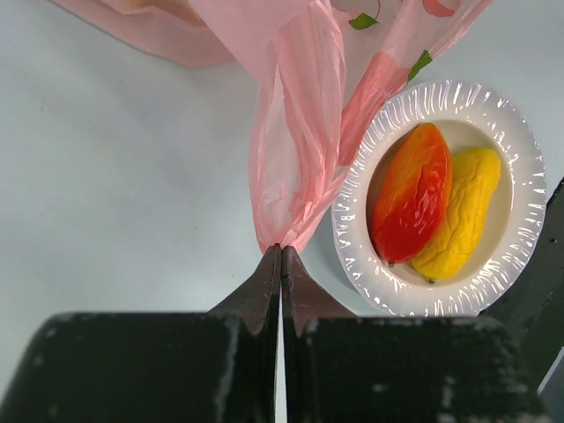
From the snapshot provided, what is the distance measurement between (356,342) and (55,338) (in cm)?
3.0

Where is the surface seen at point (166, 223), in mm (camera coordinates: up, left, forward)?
(-12, 94, 275)

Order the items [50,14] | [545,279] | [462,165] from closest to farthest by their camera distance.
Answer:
[50,14], [462,165], [545,279]

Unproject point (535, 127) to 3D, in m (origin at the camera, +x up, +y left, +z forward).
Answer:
(0.082, -0.255, 0.349)

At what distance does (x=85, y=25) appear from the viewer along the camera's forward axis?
0.818 feet

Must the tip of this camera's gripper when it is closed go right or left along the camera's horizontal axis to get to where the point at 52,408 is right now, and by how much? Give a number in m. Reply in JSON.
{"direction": "left", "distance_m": 0.019}

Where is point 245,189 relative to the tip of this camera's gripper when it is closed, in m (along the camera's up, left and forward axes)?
(0.034, 0.031, 0.137)

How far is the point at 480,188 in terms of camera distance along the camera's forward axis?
0.282 meters

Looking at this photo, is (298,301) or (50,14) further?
(50,14)

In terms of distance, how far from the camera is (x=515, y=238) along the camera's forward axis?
316 millimetres

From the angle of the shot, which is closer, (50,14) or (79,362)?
(79,362)

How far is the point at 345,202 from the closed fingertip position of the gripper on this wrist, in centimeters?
13.7

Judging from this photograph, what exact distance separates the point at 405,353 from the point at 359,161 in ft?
0.829

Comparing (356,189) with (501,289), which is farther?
(501,289)

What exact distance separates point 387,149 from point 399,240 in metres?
0.074

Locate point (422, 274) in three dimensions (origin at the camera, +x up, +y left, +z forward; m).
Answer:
(-0.058, -0.121, 0.302)

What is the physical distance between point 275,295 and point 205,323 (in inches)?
2.36

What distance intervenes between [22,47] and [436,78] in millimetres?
332

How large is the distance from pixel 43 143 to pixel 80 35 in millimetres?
82

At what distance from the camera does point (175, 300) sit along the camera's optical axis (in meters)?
0.283

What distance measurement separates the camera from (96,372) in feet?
0.104

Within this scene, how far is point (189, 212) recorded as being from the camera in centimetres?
27.8

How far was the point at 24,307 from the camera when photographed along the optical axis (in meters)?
0.258

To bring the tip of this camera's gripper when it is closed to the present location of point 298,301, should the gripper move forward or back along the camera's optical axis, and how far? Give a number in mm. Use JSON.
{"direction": "back", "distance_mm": 62}

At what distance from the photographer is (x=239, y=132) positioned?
281 millimetres

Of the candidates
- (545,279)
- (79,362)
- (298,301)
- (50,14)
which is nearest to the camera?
(79,362)

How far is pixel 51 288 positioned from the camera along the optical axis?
26.0cm
